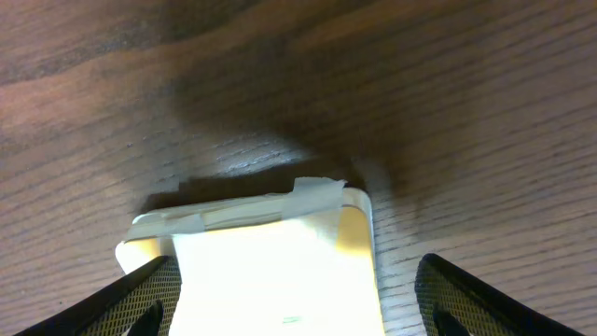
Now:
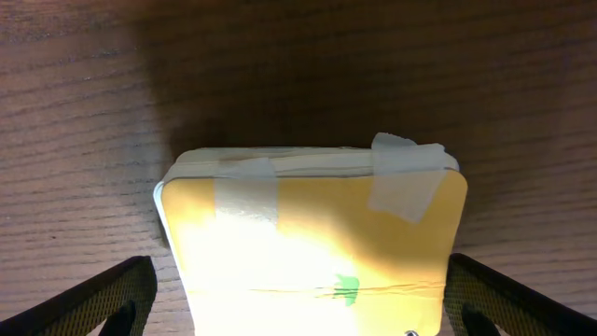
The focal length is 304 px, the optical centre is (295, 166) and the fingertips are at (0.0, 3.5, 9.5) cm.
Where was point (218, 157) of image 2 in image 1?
[164, 217]
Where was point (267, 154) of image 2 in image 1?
[202, 209]
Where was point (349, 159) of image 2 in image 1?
[265, 206]
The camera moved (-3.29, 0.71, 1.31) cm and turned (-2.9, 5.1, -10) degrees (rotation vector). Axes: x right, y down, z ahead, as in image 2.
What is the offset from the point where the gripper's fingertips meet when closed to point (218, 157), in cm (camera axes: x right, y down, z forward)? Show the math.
Same point in image 1: (164, 217)
Lens distortion: small
Without the rotation = (164, 217) rotated by (2.9, -5.1, 10) degrees = (126, 177)
Parallax in x = 126 - 218 = -92 px
Pixels from centre = 126 - 295 = -169 px
Depth = (focal length * move right - pixels from centre * move ahead) / parallax = (304 * (-3.29) - (-169) * 1.31) / (-92) = (-1000.16 - (-221.39)) / (-92) = -778.77 / (-92) = 8.5 cm
Right of the camera = (x - centre x) * depth / focal length = (218 - 295) * 8.5 / 304 = -2.2 cm
Down from the camera = (y - centre y) * depth / focal length = (157 - 166) * 8.5 / 304 = -0.3 cm
From the fingertips = (right, down, depth) - fingertips = (-2.2, -0.3, 8.5) - (0.0, 3.5, 9.5) = (-2.2, -3.8, -1.0) cm
Would closing now pinch that exact spot? no
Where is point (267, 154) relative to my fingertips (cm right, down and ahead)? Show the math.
Same point in image 1: (202, 209)
Lens distortion: small
Without the rotation = (202, 209) rotated by (2.9, -5.1, 10) degrees = (167, 175)
Parallax in x = 167 - 267 = -100 px
Pixels from centre = 167 - 295 = -128 px
Depth = (focal length * move right - pixels from centre * move ahead) / parallax = (304 * (-3.29) - (-128) * 1.31) / (-100) = (-1000.16 - (-167.68)) / (-100) = -832.48 / (-100) = 8.3 cm
Right of the camera = (x - centre x) * depth / focal length = (267 - 295) * 8.3 / 304 = -0.8 cm
Down from the camera = (y - centre y) * depth / focal length = (154 - 166) * 8.3 / 304 = -0.3 cm
From the fingertips = (right, down, depth) - fingertips = (-0.8, -0.3, 8.3) - (0.0, 3.5, 9.5) = (-0.8, -3.8, -1.2) cm
Would closing now pinch that exact spot? no
